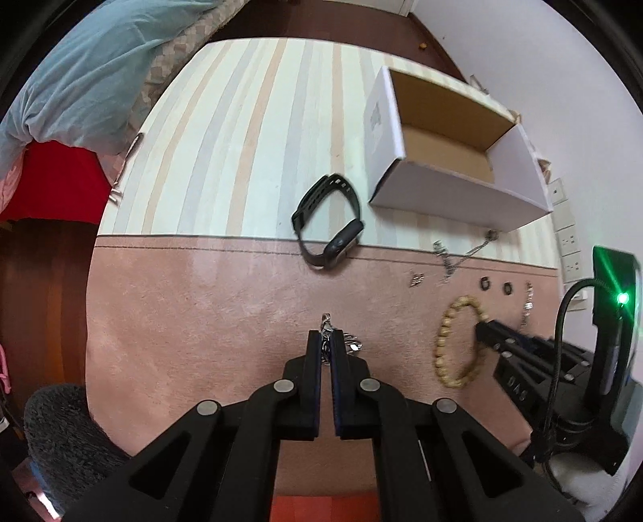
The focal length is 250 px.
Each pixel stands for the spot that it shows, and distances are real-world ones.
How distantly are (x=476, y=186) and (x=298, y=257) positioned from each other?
151mm

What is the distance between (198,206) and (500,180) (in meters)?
0.33

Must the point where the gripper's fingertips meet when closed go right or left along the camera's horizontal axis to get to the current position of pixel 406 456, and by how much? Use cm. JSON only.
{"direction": "right", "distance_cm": 1.9}

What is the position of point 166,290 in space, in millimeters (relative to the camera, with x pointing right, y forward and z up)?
(-127, 171, -14)

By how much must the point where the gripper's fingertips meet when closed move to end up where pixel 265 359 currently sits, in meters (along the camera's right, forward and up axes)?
(-0.043, 0.043, -0.030)

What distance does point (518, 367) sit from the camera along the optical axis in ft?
0.35

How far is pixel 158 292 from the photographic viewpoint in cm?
16.9

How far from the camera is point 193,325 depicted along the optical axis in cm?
16.9

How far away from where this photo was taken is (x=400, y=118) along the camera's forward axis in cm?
22.6

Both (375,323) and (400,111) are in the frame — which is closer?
(375,323)

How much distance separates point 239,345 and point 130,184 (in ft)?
0.64

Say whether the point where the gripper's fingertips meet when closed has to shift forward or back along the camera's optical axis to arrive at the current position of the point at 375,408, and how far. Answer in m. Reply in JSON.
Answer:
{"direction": "back", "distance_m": 0.068}

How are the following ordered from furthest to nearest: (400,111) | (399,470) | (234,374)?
(400,111) → (234,374) → (399,470)

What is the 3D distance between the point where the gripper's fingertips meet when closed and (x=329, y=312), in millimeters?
57

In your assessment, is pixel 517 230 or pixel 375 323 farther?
pixel 517 230

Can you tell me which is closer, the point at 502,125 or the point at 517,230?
the point at 502,125

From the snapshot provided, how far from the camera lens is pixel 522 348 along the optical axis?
131 millimetres

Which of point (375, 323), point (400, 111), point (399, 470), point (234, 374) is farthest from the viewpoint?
point (400, 111)

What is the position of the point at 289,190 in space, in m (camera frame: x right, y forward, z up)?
(-0.029, 0.201, 0.070)

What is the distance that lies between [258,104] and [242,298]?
0.21 meters

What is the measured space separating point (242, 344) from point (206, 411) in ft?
0.40

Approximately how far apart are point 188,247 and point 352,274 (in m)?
0.14

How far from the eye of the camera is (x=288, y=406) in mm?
67

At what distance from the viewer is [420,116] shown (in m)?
0.22

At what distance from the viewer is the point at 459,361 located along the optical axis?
7.62 inches

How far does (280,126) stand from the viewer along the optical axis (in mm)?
214

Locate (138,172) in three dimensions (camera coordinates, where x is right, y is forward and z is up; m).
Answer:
(-0.189, 0.184, 0.103)
